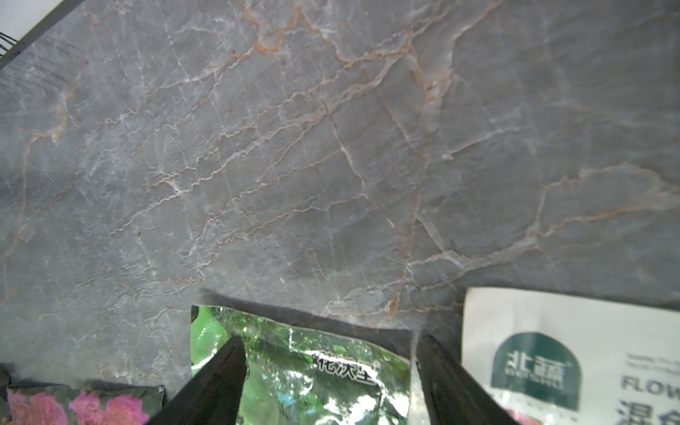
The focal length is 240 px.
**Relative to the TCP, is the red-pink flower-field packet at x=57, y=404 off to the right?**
No.

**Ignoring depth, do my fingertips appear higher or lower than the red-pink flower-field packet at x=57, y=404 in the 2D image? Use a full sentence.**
The fingertips are higher in the 2D image.

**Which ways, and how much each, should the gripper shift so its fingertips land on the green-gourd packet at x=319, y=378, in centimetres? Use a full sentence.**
For the jaws to reach the green-gourd packet at x=319, y=378, they need to travel 1cm left, 3cm down and 1cm forward.

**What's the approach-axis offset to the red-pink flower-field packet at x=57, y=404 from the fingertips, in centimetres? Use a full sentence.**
The fingertips would come level with the red-pink flower-field packet at x=57, y=404 after a forward move of 5cm.

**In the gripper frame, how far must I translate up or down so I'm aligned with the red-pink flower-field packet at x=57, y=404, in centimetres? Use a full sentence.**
In the tool frame, the red-pink flower-field packet at x=57, y=404's up/down displacement from the approach line is 13cm down.

